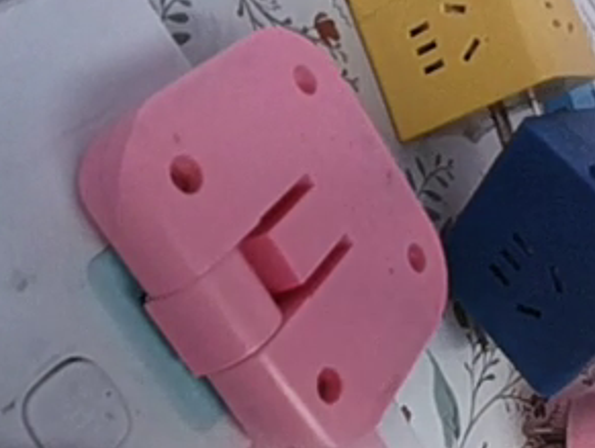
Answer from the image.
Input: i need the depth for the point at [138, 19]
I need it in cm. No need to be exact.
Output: 12 centimeters.
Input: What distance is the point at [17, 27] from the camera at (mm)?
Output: 102 millimeters.
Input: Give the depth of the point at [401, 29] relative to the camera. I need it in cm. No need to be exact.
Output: 21 centimeters.
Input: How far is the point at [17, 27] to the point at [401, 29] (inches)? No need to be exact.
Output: 6 inches.
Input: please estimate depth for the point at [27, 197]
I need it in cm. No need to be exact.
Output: 10 centimeters.
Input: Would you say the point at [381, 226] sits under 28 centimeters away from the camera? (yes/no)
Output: Yes.
